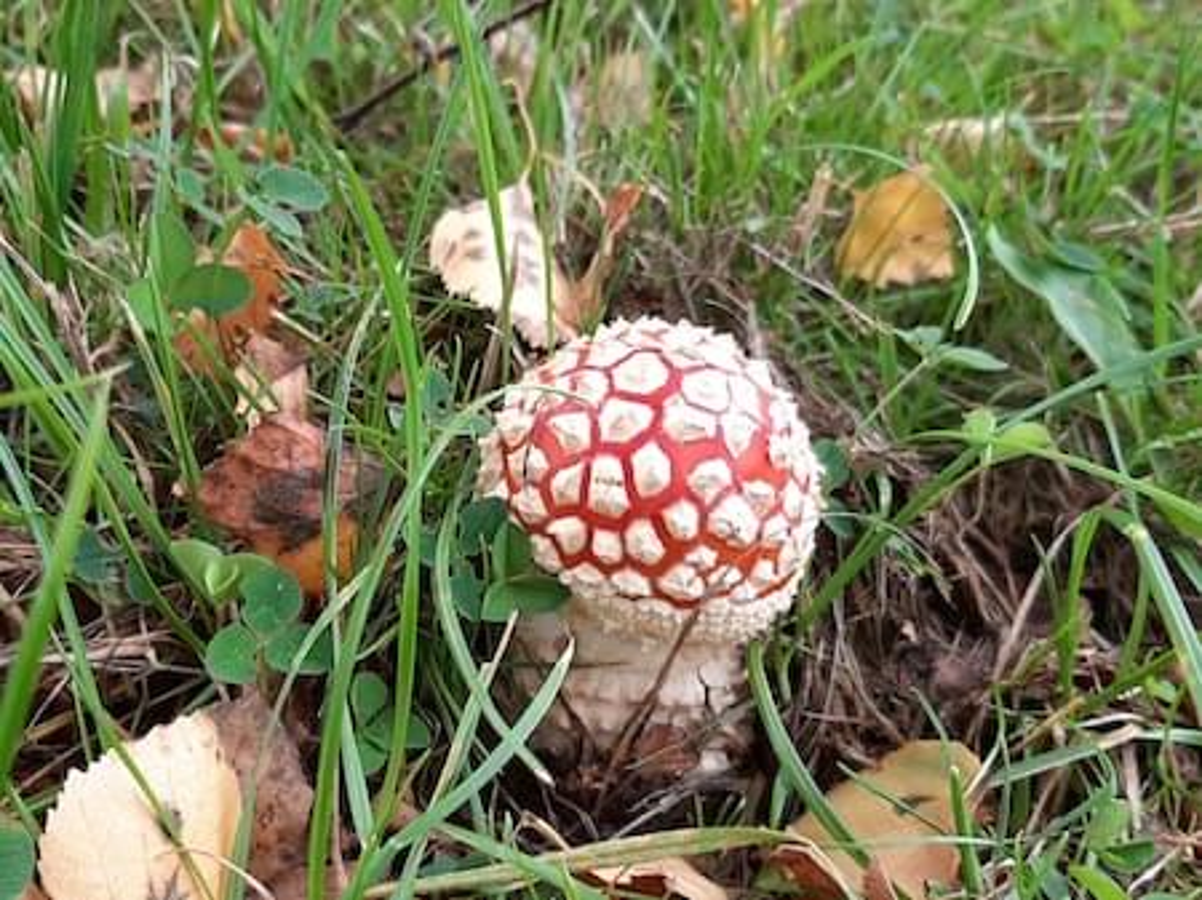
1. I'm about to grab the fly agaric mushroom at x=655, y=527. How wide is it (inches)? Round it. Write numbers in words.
Two inches
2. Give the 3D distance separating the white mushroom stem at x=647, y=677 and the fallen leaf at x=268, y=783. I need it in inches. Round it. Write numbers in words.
Three inches
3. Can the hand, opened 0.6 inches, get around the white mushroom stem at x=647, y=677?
No
